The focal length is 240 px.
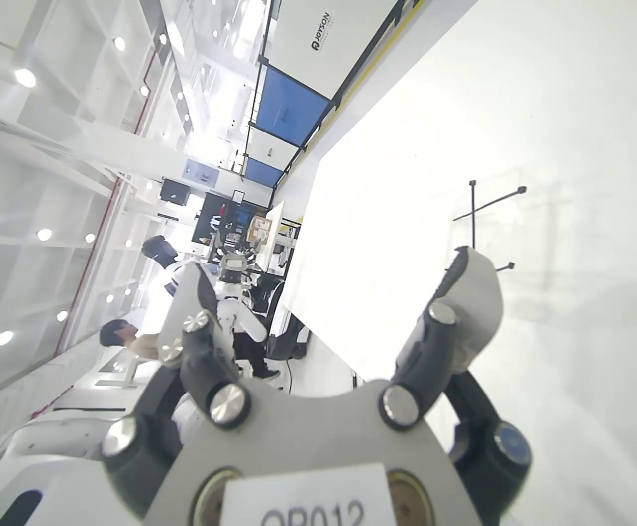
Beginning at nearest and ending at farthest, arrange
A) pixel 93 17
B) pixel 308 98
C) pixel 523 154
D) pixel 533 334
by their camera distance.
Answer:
pixel 533 334 < pixel 523 154 < pixel 308 98 < pixel 93 17

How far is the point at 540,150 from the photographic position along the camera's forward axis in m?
0.206

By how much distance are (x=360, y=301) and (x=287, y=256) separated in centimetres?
283.4

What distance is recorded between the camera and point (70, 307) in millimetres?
4954

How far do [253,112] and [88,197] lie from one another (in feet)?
13.930

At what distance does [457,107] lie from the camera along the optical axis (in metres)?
0.310

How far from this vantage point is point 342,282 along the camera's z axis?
1.541 ft

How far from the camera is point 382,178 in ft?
1.426

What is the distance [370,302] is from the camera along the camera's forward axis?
370mm

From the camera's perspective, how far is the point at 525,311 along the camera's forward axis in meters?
0.184

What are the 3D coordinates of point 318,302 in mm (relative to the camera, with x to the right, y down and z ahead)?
(-5, 121, 544)

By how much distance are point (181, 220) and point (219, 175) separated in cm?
142.3

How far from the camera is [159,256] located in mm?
1699

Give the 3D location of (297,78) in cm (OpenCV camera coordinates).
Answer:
(-29.0, -210.3, 270.1)

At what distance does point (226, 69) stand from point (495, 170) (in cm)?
705.5

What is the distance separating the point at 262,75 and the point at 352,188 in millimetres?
3168

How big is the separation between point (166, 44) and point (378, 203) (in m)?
7.523

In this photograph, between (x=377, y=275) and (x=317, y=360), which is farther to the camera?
(x=317, y=360)

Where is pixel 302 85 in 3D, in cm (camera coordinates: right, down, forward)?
(-22.8, -206.9, 276.2)

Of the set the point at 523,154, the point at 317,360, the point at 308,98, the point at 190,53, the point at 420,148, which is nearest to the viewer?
the point at 523,154

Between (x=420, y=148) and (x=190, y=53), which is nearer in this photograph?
(x=420, y=148)

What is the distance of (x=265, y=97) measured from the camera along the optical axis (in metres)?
3.083

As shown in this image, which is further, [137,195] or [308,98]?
[137,195]
